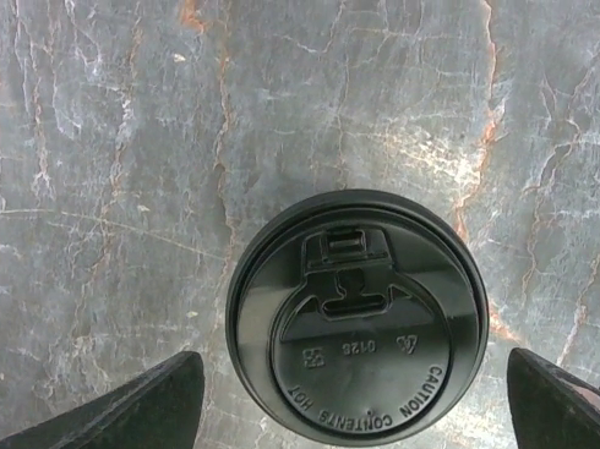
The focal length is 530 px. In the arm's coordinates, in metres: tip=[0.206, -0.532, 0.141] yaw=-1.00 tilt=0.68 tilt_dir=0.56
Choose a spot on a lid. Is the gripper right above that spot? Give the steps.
Lid: at (356, 308)
Where the gripper would land: (352, 339)
Gap right in the picture ≈ 0.001 m
Gap up in the picture ≈ 0.011 m
Picture right, in the arm's axes = (cos(yaw), sin(yaw)) = (cos(-1.00), sin(-1.00)) = (0.540, -0.841)
Picture up, in the arm's axes = (-sin(yaw), cos(yaw)) = (0.841, 0.540)
Move = gap right * picture right + gap up * picture up = 0.001 * (0.540, -0.841) + 0.011 * (0.841, 0.540) = (0.010, 0.005) m
New position = tip + move = (0.206, -0.532) + (0.010, 0.005) = (0.216, -0.527) m
Distance to move = sqrt(0.010^2 + 0.005^2) = 0.011 m
Lined up (within 0.02 m)? 0.011 < 0.02, so yes
